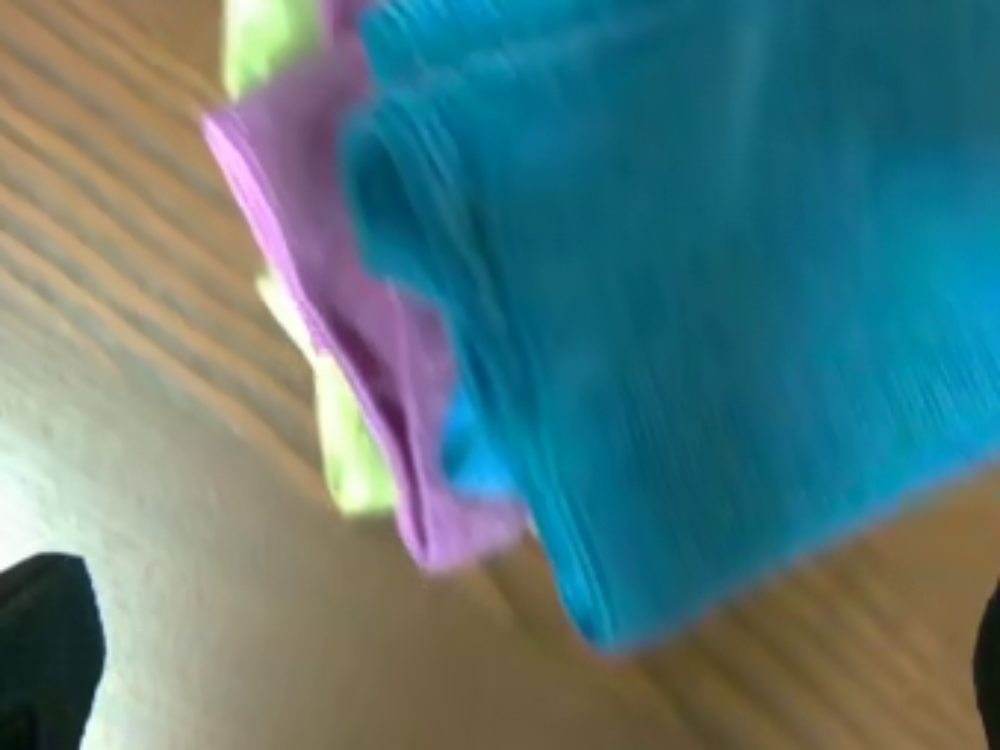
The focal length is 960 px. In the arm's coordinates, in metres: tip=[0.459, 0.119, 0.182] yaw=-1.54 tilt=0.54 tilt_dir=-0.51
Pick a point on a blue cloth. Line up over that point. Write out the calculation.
Blue cloth: at (735, 157)
Going straight down, the gripper lands at: (374, 433)
Error right in the picture ≈ 0.058 m
Error up in the picture ≈ 0.053 m
Picture right, in the arm's axes = (cos(yaw), sin(yaw)) = (cos(-1.54), sin(-1.54)) = (0.031, -1.000)
Picture up, in the arm's axes = (-sin(yaw), cos(yaw)) = (1.000, 0.031)
Move = error right × picture right + error up × picture up = 0.058 × (0.031, -1.000) + 0.053 × (1.000, 0.031) = (0.055, -0.056) m
New position = tip + move = (0.459, 0.119) + (0.055, -0.056) = (0.514, 0.063) m
Length of the move = √(0.055² + (-0.056)²) = 0.078 m
Lined up before moving (within 0.02 m)? 0.078 ≥ 0.02, so no
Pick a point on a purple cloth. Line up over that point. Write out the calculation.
Purple cloth: at (376, 326)
Going straight down, the gripper lands at: (374, 433)
Error right in the picture ≈ 0.000 m
Error up in the picture ≈ 0.022 m
Picture right, in the arm's axes = (cos(yaw), sin(yaw)) = (cos(-1.54), sin(-1.54)) = (0.031, -1.000)
Picture up, in the arm's axes = (-sin(yaw), cos(yaw)) = (1.000, 0.031)
Move = error right × picture right + error up × picture up = 0.000 × (0.031, -1.000) + 0.022 × (1.000, 0.031) = (0.022, 0.001) m
New position = tip + move = (0.459, 0.119) + (0.022, 0.001) = (0.481, 0.120) m
Length of the move = √(0.022² + 0.001²) = 0.022 m
Lined up before moving (within 0.02 m)? 0.022 ≥ 0.02, so no
